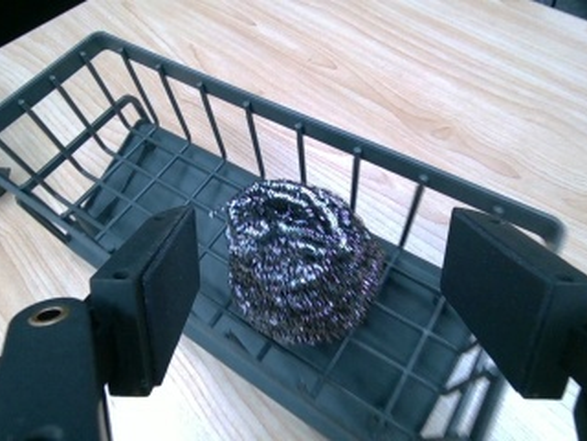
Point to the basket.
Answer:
(39,118)

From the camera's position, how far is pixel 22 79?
35.4 centimetres

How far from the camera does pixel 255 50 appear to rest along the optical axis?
34.7 centimetres

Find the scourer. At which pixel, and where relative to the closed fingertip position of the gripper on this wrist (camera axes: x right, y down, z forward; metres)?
(305,258), offset (-0.004, 0.006, 0.020)

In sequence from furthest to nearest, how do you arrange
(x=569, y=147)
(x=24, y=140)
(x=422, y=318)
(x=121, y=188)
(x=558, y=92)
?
(x=24, y=140) → (x=558, y=92) → (x=569, y=147) → (x=121, y=188) → (x=422, y=318)

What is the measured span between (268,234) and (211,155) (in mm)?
127

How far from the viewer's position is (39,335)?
6.0cm

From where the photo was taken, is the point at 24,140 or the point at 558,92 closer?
the point at 558,92

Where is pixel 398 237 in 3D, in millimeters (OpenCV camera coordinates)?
(65, 11, 245)

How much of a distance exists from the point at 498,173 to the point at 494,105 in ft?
0.207

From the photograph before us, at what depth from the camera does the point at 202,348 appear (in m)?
0.218

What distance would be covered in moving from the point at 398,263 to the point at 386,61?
0.199 m

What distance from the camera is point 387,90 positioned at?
309 millimetres

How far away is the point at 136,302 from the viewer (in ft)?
0.223

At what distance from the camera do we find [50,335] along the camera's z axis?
60 mm

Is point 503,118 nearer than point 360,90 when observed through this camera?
Yes

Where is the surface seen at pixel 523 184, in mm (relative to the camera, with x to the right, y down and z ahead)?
(147, -23, 256)

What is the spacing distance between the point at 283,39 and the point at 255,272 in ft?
0.915

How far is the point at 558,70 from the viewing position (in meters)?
0.305
